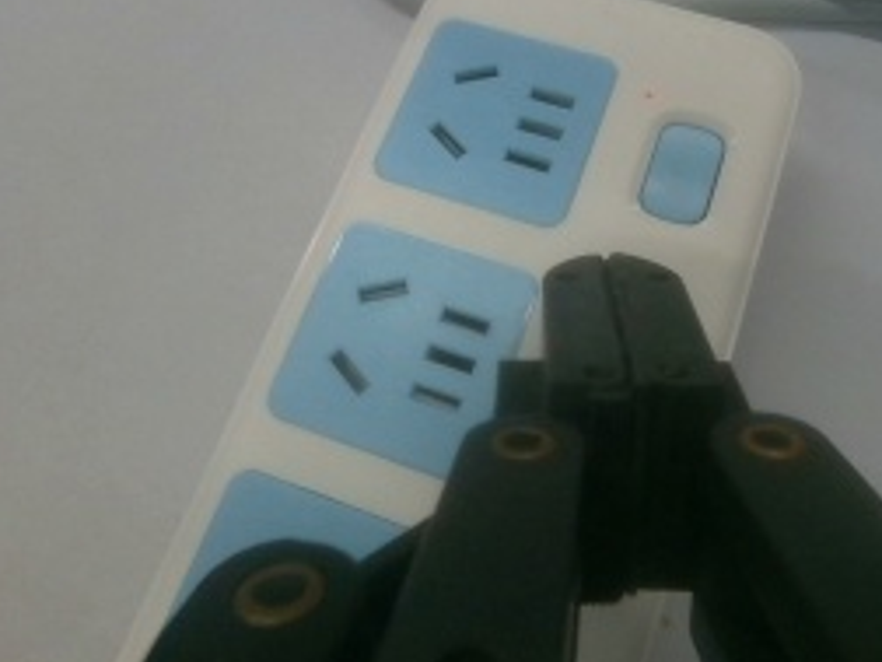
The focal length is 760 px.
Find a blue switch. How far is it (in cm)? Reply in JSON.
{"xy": [680, 169], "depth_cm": 12.5}
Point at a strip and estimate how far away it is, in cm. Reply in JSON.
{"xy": [498, 229], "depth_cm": 12.3}
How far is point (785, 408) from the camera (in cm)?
14.0
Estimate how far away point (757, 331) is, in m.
0.14
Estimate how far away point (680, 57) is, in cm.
13.2
